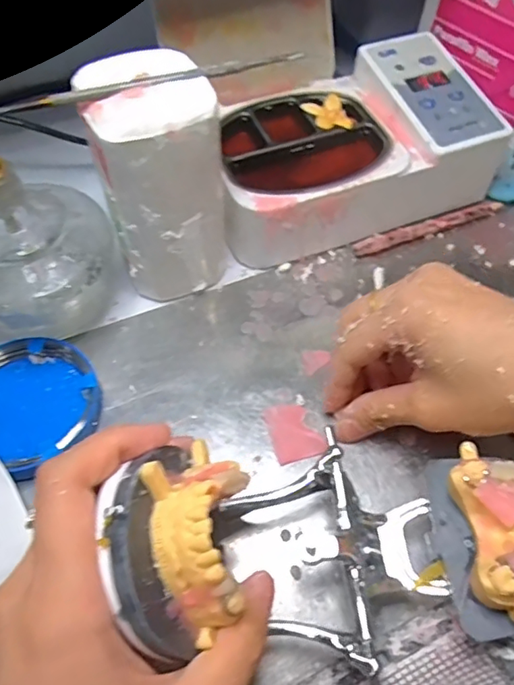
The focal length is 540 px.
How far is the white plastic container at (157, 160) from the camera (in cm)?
30.1
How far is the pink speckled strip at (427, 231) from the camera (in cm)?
36.8
